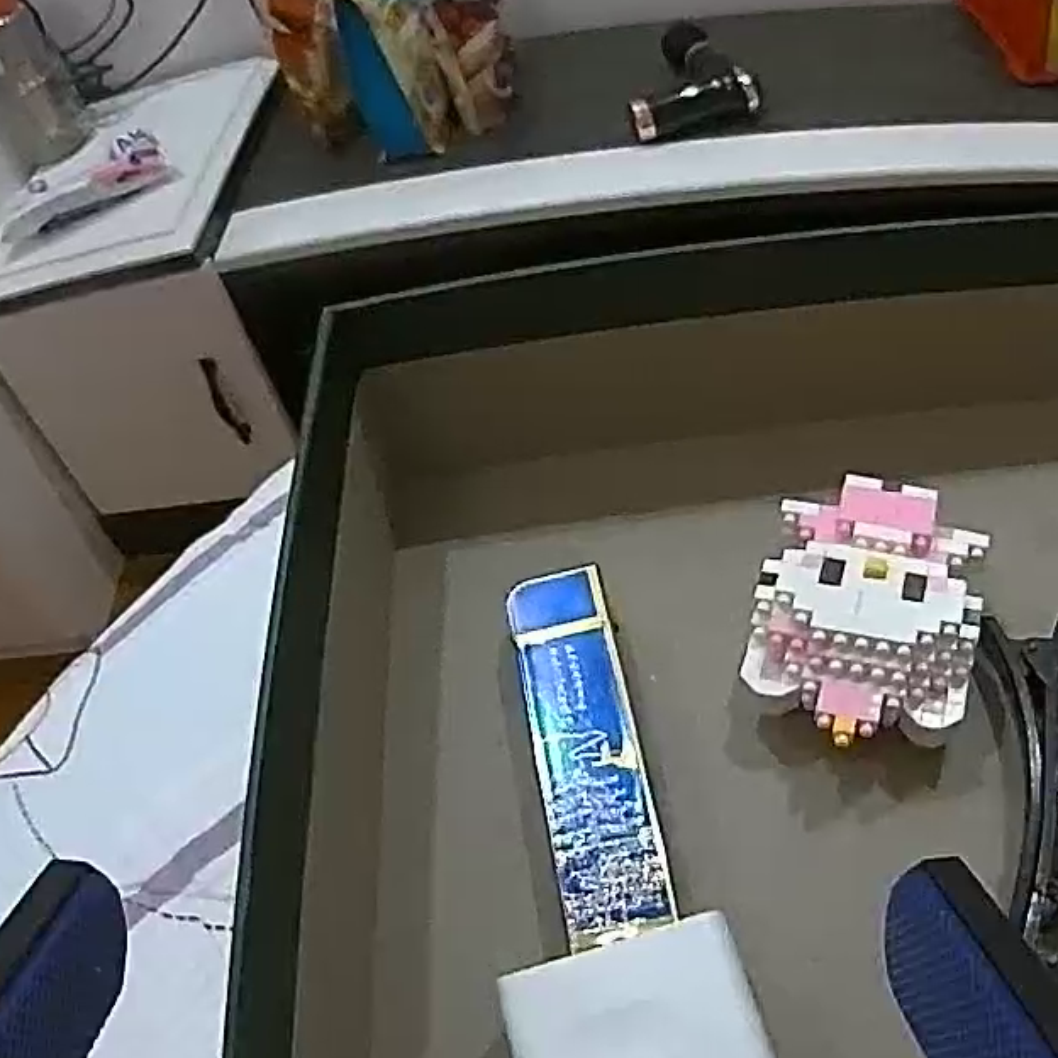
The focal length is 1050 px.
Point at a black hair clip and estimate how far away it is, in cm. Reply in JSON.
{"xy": [1057, 790], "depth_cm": 16.6}
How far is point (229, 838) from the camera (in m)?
0.216
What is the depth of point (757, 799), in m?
0.193
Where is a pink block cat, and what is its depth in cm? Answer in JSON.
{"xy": [870, 612], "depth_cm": 18.0}
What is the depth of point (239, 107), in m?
1.030
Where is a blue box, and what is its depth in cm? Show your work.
Location: (590, 765)
Edges: (534, 767), (640, 744)
Span in the image = √((640 - 534)² + (767 - 744)²) = 108 px
Actual span ≈ 2.0 cm
Distance = focal length × actual span / span in the image = 1050 × 2.0 / 108 = 19.4 cm
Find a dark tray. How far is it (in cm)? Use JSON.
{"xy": [285, 655], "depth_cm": 17.4}
